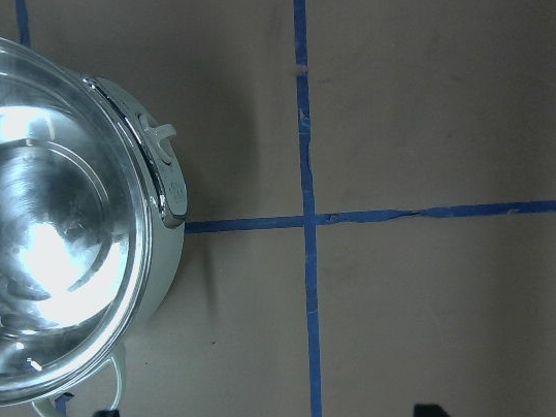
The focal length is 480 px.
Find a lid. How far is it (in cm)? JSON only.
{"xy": [51, 203], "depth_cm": 37.6}
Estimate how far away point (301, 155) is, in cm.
42.2
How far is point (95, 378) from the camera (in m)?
0.460
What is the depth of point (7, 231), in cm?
37.7
